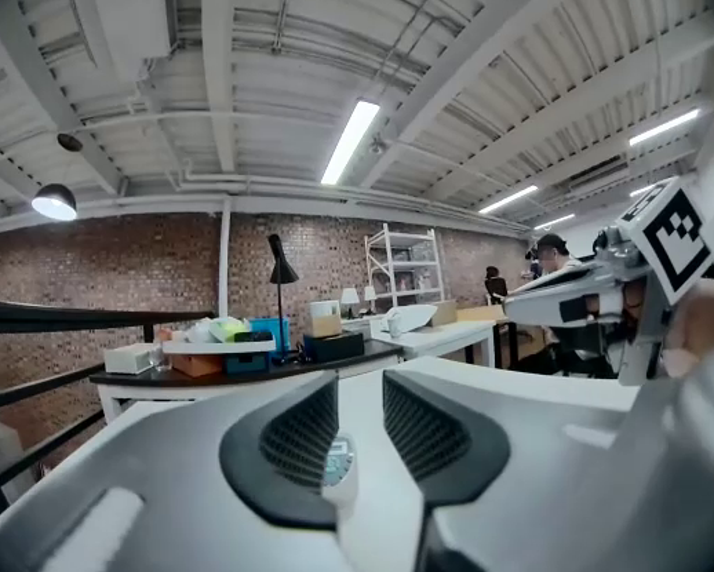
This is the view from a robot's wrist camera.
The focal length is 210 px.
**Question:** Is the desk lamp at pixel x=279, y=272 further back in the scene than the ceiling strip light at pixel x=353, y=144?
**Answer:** Nope

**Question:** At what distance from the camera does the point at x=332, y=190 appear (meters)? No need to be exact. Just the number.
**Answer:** 2.80

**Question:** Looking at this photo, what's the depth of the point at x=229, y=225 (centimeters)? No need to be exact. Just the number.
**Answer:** 242

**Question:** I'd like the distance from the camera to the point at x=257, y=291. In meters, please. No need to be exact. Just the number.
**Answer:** 2.59

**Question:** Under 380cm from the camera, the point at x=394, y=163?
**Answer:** Yep

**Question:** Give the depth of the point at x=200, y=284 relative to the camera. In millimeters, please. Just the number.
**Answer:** 2298

